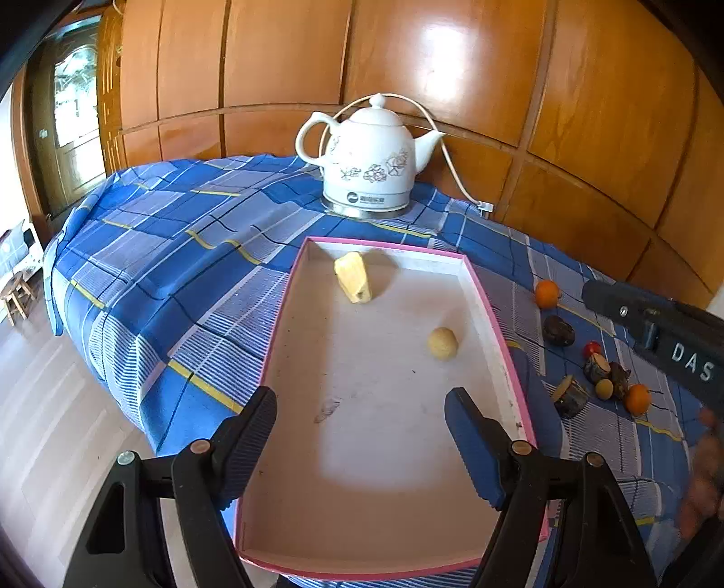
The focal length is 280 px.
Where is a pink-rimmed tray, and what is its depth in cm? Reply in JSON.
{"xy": [501, 344], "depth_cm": 21.7}
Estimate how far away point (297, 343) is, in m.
0.229
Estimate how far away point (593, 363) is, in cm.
23.3
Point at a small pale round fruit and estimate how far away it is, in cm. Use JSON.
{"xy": [442, 344], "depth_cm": 21.8}
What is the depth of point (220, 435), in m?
0.076
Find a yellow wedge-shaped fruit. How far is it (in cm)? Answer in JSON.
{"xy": [354, 277], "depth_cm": 25.5}
